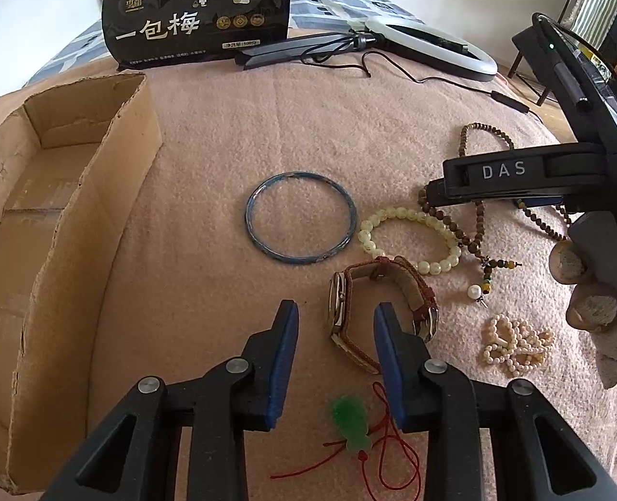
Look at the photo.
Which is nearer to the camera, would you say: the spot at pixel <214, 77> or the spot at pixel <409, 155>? The spot at pixel <409, 155>.
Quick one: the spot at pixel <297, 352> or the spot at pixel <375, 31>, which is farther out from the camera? The spot at pixel <375, 31>.
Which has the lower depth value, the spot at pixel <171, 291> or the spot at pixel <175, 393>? The spot at pixel <175, 393>.
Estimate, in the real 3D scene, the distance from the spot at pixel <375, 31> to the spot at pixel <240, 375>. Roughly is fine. 49 cm.
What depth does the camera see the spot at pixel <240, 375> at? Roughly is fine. 7 cm.
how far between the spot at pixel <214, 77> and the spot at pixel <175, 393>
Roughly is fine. 31 cm.
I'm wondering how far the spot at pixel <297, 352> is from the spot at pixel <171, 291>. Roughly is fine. 7 cm.
